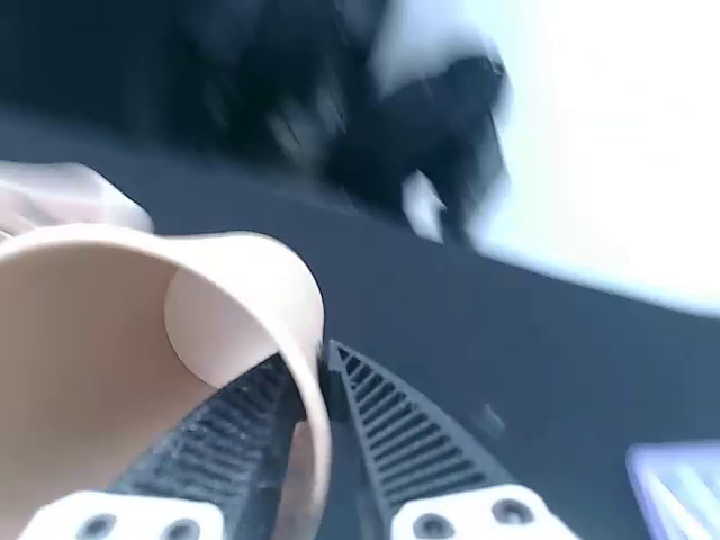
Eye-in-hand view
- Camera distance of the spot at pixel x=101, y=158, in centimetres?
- ~44.1 cm
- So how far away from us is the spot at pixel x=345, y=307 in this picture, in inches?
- ~15.9 in
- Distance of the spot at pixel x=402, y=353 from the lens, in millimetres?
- ~392 mm
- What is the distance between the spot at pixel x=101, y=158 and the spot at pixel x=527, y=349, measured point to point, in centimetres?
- ~39.2 cm
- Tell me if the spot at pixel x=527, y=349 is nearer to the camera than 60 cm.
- yes
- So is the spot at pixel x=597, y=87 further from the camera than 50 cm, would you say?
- yes
